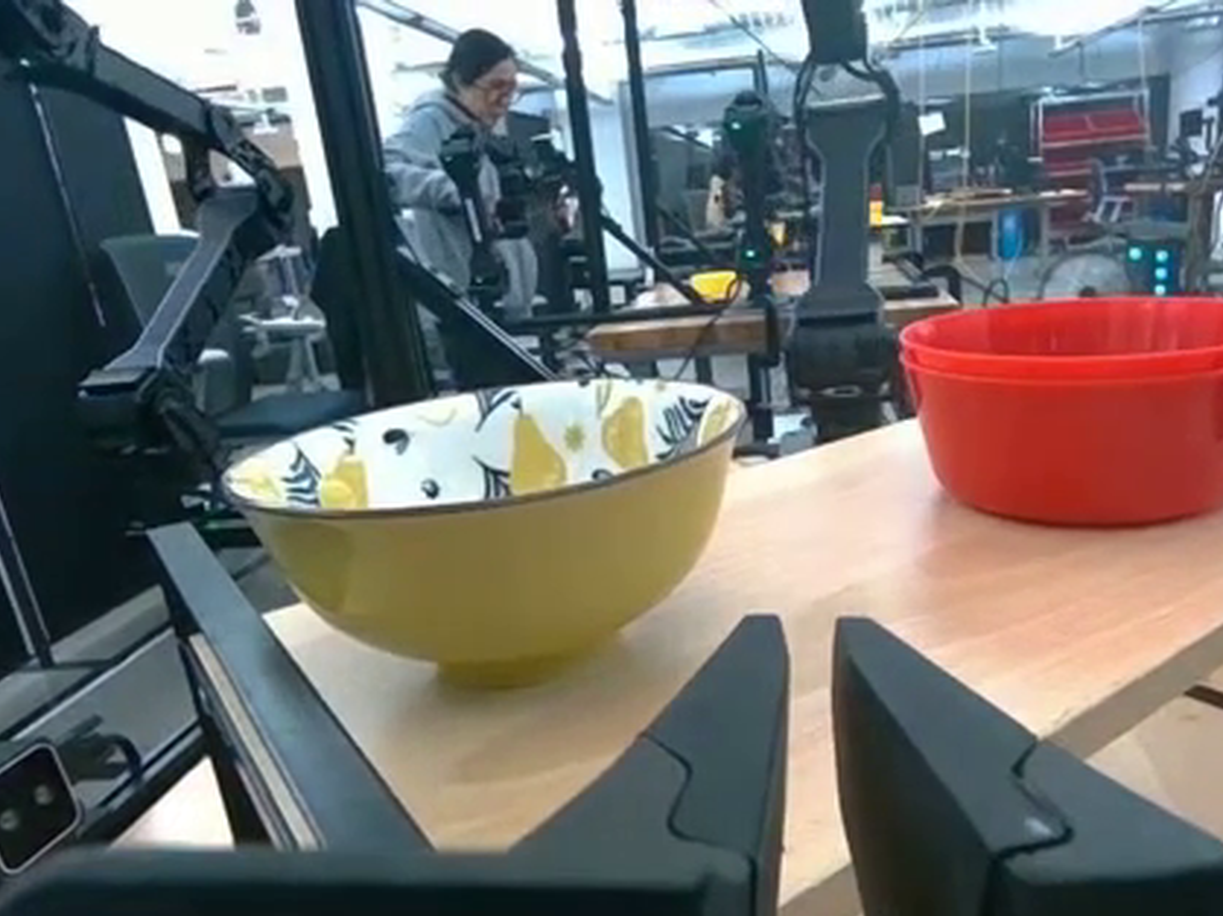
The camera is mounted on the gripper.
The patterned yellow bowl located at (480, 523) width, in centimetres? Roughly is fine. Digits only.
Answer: 9
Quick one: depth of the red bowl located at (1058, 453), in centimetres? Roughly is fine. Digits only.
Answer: 27
